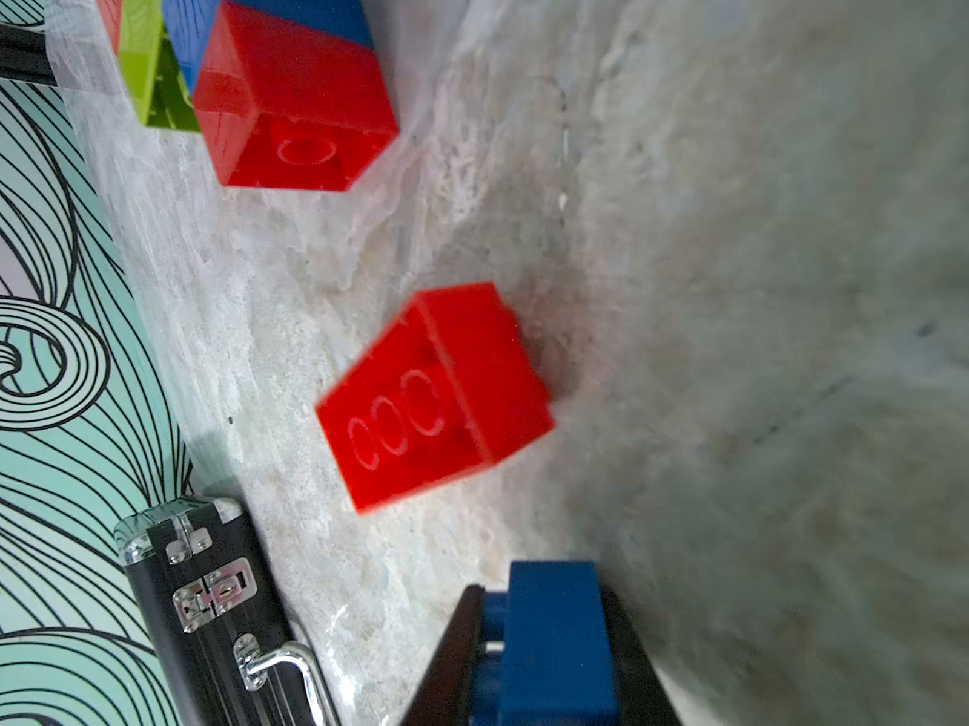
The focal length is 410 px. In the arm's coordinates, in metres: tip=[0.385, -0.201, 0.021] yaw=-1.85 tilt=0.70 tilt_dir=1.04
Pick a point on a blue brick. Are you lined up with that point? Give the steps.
Blue brick: at (555, 648)
Going straight down, the gripper lands at: (564, 571)
Error right in the picture ~ 0.015 m, ignoring height (the point only appears left of the landing spot because of the viewpoint)
Error up in the picture ~ 0.012 m, ignoring height (the point only appears below the landing spot because of the viewpoint)
Picture right, in the arm's axes = (cos(yaw), sin(yaw)) = (cos(-1.85), sin(-1.85)) = (-0.276, -0.961)
Picture up, in the arm's axes = (-sin(yaw), cos(yaw)) = (0.961, -0.276)
Move = error right * picture right + error up * picture up = 0.015 * (-0.276, -0.961) + 0.012 * (0.961, -0.276) = (0.007, -0.018) m
Target = tip + move = (0.385, -0.201) + (0.007, -0.018) = (0.392, -0.219) m
Length of the move = sqrt(0.007**2 + (-0.018)**2) = 0.019 m
Lined up (within 0.02 m)? 0.019 < 0.02, so yes
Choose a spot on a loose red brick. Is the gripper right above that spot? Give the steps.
Loose red brick: at (440, 389)
Going straight down, the gripper lands at: (564, 571)
Error right in the picture ~ -0.011 m
Error up in the picture ~ 0.051 m
Picture right, in the arm's axes = (cos(yaw), sin(yaw)) = (cos(-1.85), sin(-1.85)) = (-0.276, -0.961)
Picture up, in the arm's axes = (-sin(yaw), cos(yaw)) = (0.961, -0.276)
Move = error right * picture right + error up * picture up = -0.011 * (-0.276, -0.961) + 0.051 * (0.961, -0.276) = (0.052, -0.004) m
Target = tip + move = (0.385, -0.201) + (0.052, -0.004) = (0.437, -0.205) m
Length of the move = sqrt(0.052**2 + (-0.004)**2) = 0.052 m
Lined up (within 0.02 m)? 0.052 >= 0.02, so no
